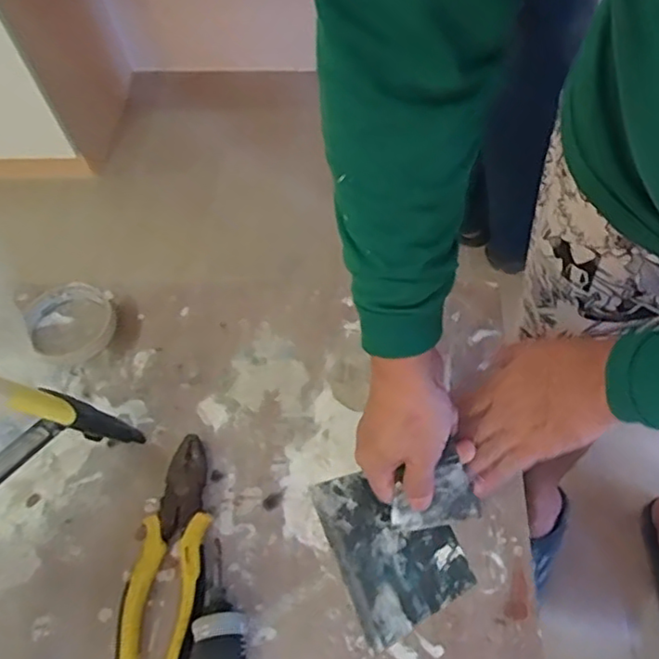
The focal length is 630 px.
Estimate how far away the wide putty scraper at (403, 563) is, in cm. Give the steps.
Edge pixels: (346, 474), (410, 634)
Real span ≈ 14.5 cm
Span in the image = √((410 - 346)² + (634 - 474)²) = 172 px
Depth = focal length · real span / span in the image = 630 · 14.5 / 172 = 53.1 cm
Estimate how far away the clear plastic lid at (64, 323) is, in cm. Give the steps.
Edge pixels: (24, 321), (116, 321)
Real span ≈ 9.2 cm
Span in the image = 116 - 24 = 92 px
Depth = focal length · real span / span in the image = 630 · 9.2 / 92 = 63.0 cm
